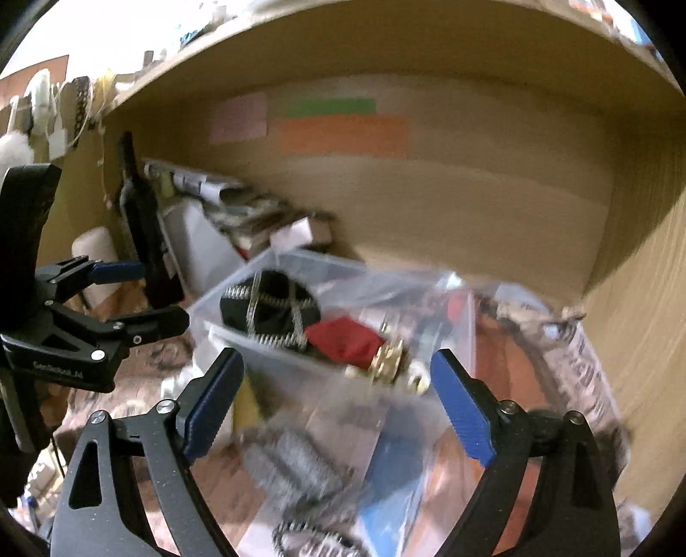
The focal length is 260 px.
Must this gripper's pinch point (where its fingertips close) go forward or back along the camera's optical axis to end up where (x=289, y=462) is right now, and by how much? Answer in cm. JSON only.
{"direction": "forward", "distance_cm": 2.8}

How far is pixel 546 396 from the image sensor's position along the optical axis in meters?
0.21

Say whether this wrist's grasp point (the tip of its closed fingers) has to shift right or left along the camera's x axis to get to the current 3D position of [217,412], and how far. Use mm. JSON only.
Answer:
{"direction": "left", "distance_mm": 43}

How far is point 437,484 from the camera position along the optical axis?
15.5 centimetres

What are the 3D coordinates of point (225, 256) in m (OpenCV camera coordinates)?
(-0.167, -0.040, 0.370)

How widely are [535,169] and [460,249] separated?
0.540ft

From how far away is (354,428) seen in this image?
8.20 inches

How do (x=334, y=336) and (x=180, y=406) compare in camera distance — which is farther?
(x=334, y=336)

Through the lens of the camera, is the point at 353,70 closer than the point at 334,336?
No

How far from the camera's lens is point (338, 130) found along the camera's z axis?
1.128 ft

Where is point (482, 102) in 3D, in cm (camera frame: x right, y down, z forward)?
(18.6, -23.1, 24.0)

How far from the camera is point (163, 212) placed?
325 mm

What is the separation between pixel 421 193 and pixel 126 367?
456 millimetres

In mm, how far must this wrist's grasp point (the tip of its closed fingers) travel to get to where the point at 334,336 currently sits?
120

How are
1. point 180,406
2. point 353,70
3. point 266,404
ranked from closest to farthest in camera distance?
point 180,406 → point 266,404 → point 353,70

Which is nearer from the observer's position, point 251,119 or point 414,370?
point 414,370

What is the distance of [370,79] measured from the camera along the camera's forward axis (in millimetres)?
284

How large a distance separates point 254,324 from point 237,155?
358 millimetres

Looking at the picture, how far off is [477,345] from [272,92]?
1.609 feet

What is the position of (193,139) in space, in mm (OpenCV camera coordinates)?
(-312, -313, 450)

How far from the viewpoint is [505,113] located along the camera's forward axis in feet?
0.77

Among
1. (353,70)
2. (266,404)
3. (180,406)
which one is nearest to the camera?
(180,406)

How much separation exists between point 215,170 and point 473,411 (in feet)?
1.86

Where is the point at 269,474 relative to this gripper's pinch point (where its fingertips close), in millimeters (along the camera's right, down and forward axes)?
(-50, 101, 19)

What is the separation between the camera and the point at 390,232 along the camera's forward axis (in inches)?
15.38

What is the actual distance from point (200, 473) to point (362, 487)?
133 millimetres

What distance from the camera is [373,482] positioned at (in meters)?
0.16
